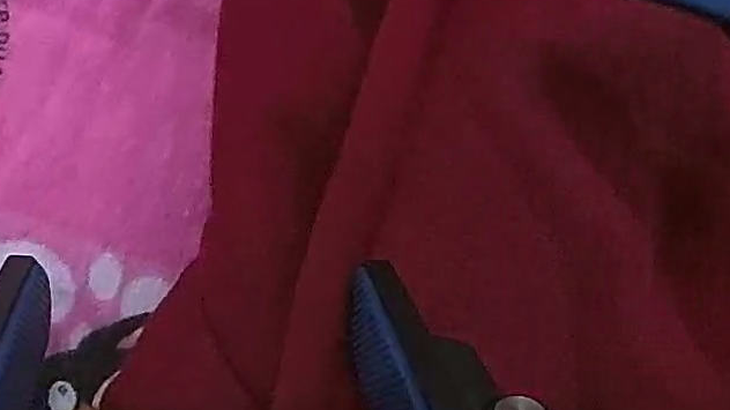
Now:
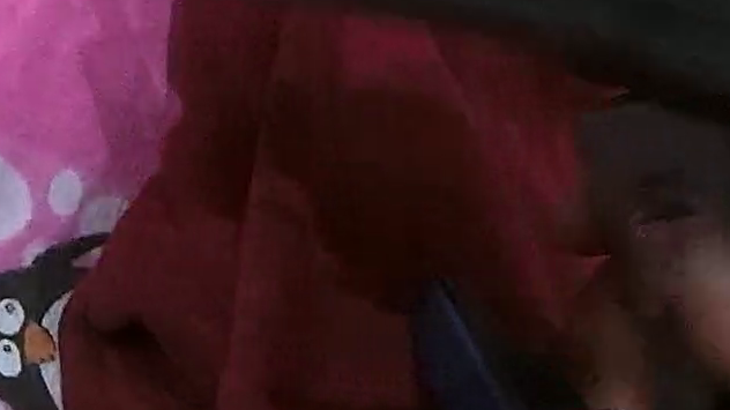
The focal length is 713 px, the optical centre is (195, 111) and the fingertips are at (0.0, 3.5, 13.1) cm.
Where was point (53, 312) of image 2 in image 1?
[100, 392]
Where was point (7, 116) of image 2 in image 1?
[41, 208]
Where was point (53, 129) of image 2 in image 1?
[89, 217]
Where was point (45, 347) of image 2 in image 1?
out of view
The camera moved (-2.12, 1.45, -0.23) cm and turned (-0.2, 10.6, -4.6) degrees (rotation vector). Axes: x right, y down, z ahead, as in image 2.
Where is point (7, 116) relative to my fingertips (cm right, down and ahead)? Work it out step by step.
Same point in image 1: (41, 208)
Lens distortion: small
Corrected for the turn = (41, 208) rotated by (0.2, -10.6, 4.6) degrees = (-112, 192)
Shift in x = -112 - 7 = -119 px
Pixels from centre = -112 - 195 = -307 px
Depth = (focal length * move right - pixels from centre * move ahead) / shift = (713 * (-2.12) - (-307) * (-0.23)) / (-119) = (-1511.56 - 70.61) / (-119) = -1582.17 / (-119) = 13.3 cm
Right of the camera = (x - centre x) * depth / focal length = (7 - 195) * 13.3 / 713 = -3.5 cm
Down from the camera = (y - centre y) * depth / focal length = (116 - 111) * 13.3 / 713 = 0.1 cm
From the fingertips = (right, down, depth) - fingertips = (-3.5, 0.1, 13.3) - (0.0, 3.5, 13.1) = (-3.5, -3.4, 0.2) cm
Between the fingers? no
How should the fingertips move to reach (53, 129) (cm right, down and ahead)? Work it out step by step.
Same point in image 1: (89, 217)
Lens distortion: small
Corrected for the turn = (89, 217) rotated by (0.2, -10.6, 4.6) degrees = (-60, 205)
Shift in x = -60 - 53 = -113 px
Pixels from centre = -60 - 195 = -255 px
Depth = (focal length * move right - pixels from centre * move ahead) / shift = (713 * (-2.12) - (-255) * (-0.23)) / (-113) = (-1511.56 - 58.65) / (-113) = -1570.21 / (-113) = 13.9 cm
Right of the camera = (x - centre x) * depth / focal length = (53 - 195) * 13.9 / 713 = -2.8 cm
Down from the camera = (y - centre y) * depth / focal length = (129 - 111) * 13.9 / 713 = 0.4 cm
From the fingertips = (right, down, depth) - fingertips = (-2.8, 0.4, 13.9) - (0.0, 3.5, 13.1) = (-2.8, -3.1, 0.8) cm
Between the fingers? no
